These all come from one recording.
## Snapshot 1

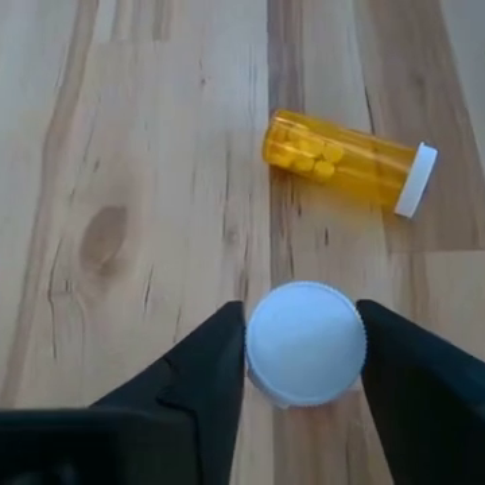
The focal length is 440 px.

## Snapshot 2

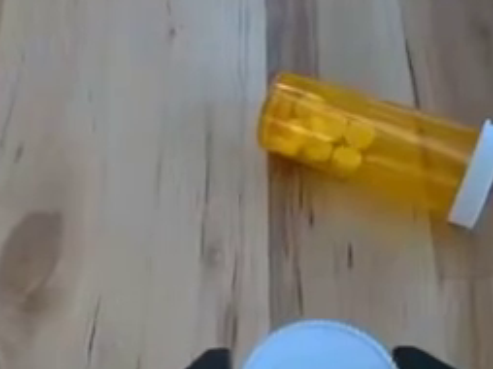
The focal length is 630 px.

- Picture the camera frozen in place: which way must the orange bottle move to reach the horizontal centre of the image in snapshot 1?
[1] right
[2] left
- [2]
